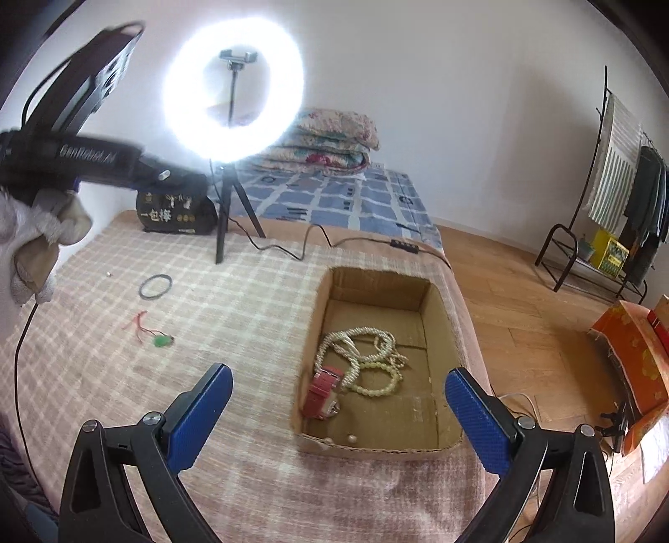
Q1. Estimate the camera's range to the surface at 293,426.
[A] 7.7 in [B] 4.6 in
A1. A

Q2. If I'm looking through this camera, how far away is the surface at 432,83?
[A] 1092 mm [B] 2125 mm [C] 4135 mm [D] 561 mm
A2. A

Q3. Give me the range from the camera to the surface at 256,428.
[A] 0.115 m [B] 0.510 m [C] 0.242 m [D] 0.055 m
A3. C

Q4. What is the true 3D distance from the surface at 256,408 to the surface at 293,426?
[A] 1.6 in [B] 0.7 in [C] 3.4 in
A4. C

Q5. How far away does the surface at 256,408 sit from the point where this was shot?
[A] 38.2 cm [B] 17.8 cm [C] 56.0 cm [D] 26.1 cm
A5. D

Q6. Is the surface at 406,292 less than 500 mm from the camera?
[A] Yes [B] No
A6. A

